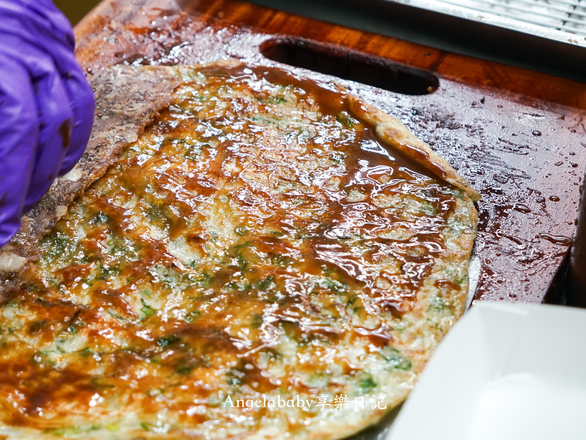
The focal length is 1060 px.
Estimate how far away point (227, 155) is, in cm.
47.7
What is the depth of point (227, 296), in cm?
41.9
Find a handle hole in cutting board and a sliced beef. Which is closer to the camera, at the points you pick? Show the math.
Handle hole in cutting board: pixel (351, 66), depth ≈ 56.1 cm
Sliced beef: pixel (2, 272), depth ≈ 42.8 cm
Depths: 42.8 < 56.1
Closer: sliced beef
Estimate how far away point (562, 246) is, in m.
0.444
